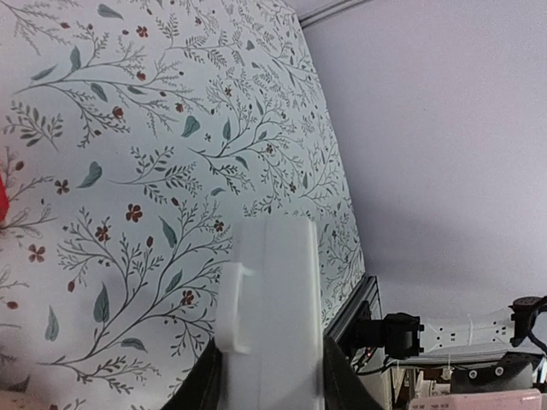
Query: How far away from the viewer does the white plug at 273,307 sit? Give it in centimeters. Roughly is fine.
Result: approx. 8 cm
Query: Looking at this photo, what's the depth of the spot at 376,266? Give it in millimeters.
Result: approx. 728 mm
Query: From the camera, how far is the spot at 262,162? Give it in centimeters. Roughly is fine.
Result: approx. 41 cm
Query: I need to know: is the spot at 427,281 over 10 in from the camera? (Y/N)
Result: Y
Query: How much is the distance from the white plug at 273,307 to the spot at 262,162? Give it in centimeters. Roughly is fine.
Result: approx. 34 cm
